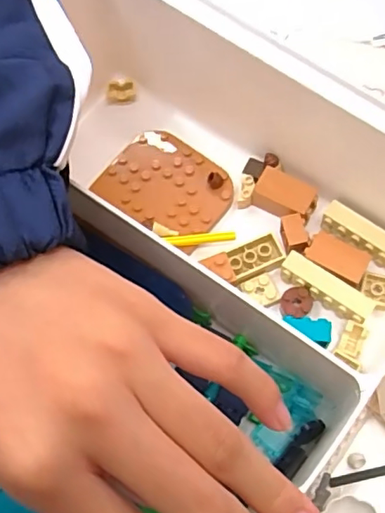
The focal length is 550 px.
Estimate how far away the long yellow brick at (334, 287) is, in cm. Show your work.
Edges: (283, 260), (370, 315)
True size ≈ 5.0 cm
Apparent size = √((370 - 283)² + (315 - 260)²) = 103 px
Depth = focal length · true size / apparent size = 550 · 5.0 / 103 = 26.7 cm
